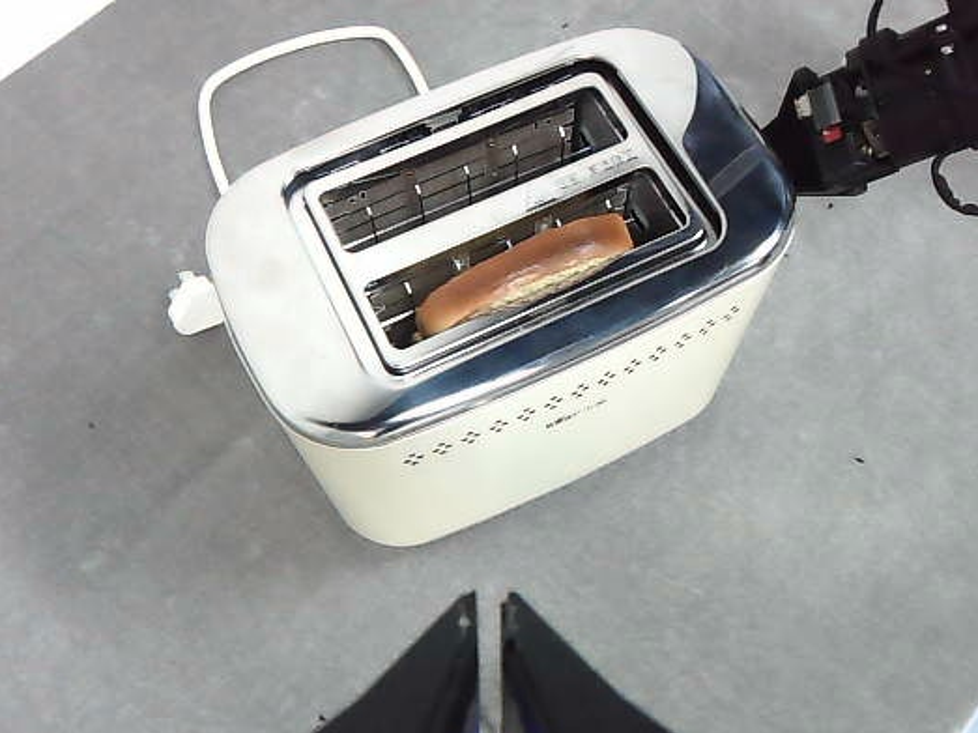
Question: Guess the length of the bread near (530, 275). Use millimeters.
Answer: In the real world, the longest dimension of the bread near (530, 275) is about 100 millimetres.

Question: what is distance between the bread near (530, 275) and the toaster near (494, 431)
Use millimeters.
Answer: The Euclidean distance from the bread near (530, 275) to the toaster near (494, 431) measures 69 millimetres.

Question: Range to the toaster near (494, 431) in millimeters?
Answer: The z-distance from the camera to the toaster near (494, 431) is 375 millimetres.

